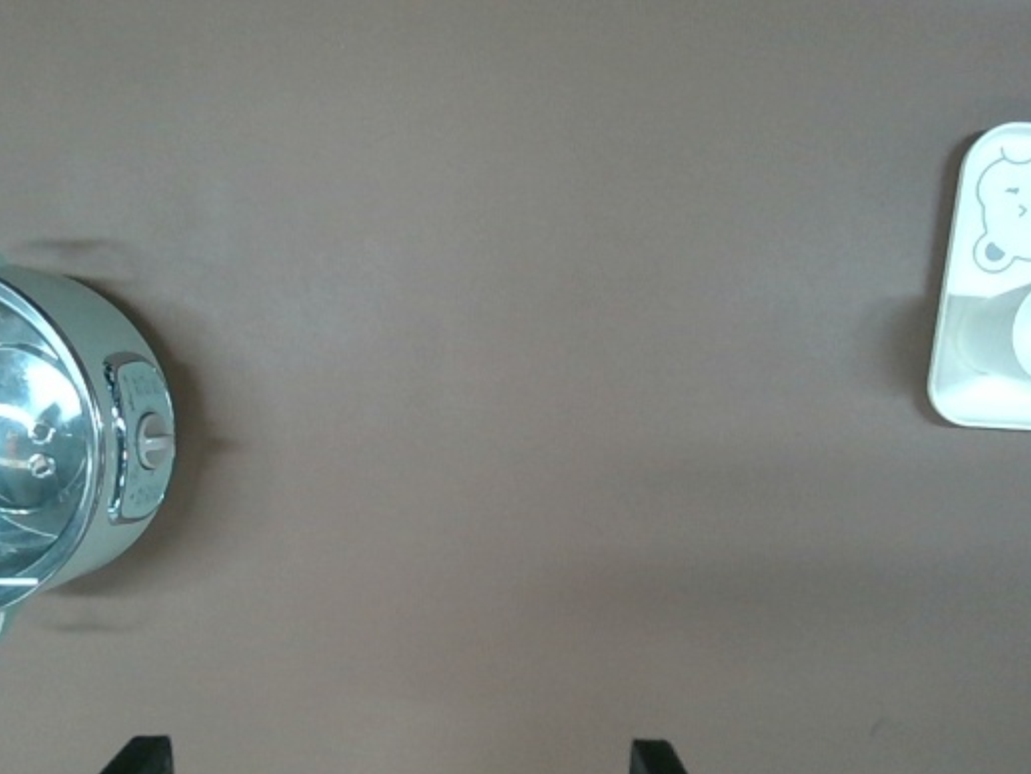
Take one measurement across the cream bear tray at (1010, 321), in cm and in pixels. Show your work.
Actual span ≈ 22.0 cm
Edge pixels: (1006, 127), (1006, 427)
Apparent span = 427 − 127 = 300 px
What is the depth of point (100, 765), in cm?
68.7
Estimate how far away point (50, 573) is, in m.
0.523
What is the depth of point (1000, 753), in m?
0.640
